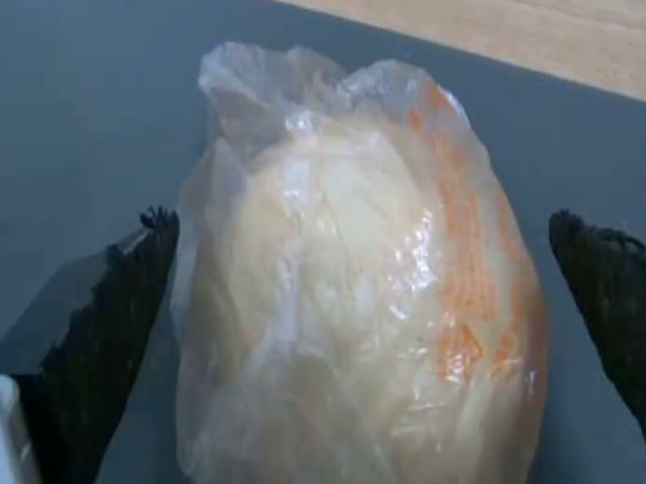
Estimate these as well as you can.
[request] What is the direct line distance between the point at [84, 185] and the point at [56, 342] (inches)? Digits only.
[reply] 3.5
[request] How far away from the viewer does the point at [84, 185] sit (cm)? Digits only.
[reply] 15.4
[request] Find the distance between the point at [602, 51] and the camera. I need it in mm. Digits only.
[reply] 174
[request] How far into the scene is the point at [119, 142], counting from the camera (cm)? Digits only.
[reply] 16.2
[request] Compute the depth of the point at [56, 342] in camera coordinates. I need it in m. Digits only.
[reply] 0.077
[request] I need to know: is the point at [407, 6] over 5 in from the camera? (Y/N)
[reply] Y
